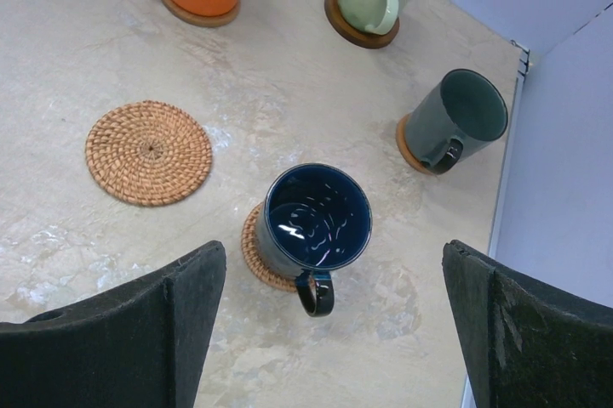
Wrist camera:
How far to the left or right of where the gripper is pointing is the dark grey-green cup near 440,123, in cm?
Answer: Right 11.0 cm
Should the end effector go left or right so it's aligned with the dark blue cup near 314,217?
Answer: Left
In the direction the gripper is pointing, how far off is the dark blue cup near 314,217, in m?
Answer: 0.144 m
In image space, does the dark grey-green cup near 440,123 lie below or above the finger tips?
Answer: Above
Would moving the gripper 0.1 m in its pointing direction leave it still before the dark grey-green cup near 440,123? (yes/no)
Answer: Yes
